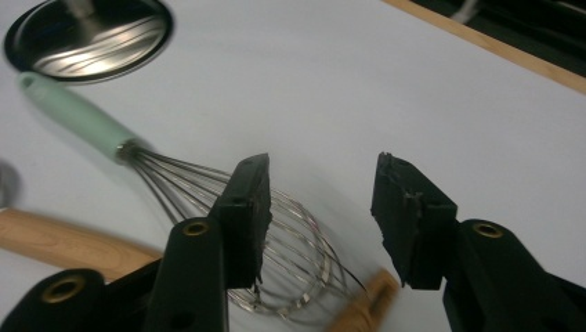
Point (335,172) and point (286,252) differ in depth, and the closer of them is point (286,252).
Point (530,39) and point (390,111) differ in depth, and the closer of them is point (390,111).
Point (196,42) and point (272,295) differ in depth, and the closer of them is point (272,295).
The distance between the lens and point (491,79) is 11.0 inches.
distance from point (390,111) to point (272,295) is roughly 6.8 inches
